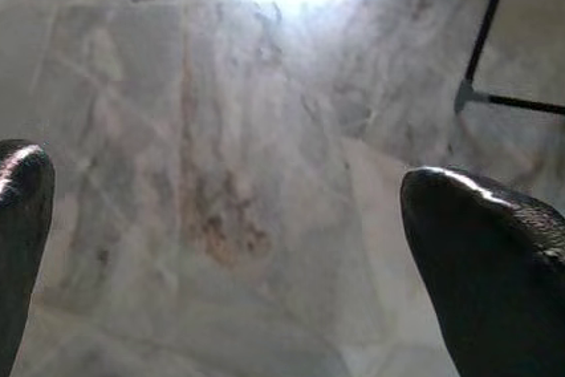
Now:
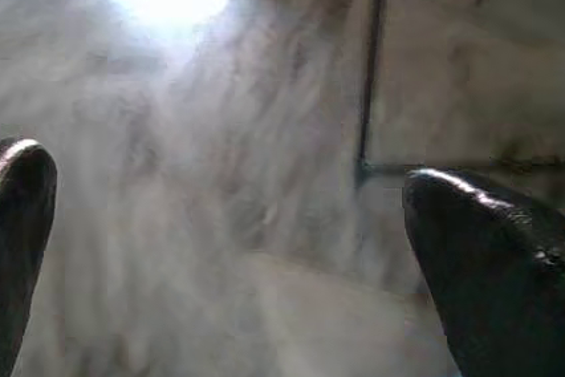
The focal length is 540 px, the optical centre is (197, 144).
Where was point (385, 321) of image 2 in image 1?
hidden
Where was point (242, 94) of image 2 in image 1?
[365, 21]
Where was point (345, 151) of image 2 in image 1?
[452, 81]
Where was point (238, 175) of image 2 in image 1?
[350, 81]
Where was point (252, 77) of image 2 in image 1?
[377, 10]
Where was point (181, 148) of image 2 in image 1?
[303, 51]
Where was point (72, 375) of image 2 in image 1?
[189, 191]
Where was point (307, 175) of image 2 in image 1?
[413, 92]
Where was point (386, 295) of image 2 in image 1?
hidden
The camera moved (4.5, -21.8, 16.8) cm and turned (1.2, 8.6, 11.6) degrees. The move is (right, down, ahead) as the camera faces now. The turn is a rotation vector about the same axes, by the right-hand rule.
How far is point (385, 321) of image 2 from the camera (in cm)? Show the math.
In image 1: hidden, so can't triangulate
Depth ≈ 84.0 cm
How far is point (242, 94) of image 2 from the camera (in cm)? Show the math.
In image 1: (365, 21)
Lens distortion: small
Corrected for the turn = (365, 21) rotated by (-1.2, -8.6, -11.6) degrees = (254, 14)
Disparity in y = 14 − 94 = -80 px
Pixels from centre = 14 − 144 = -130 px
Depth = (focal length × move down − pixels from centre × move ahead) ÷ disparity = (540 × (-21.8) − (-130) × 16.8) ÷ (-80) = (-11772 − (-2184)) ÷ (-80) = -9588 ÷ (-80) = 119.8 cm
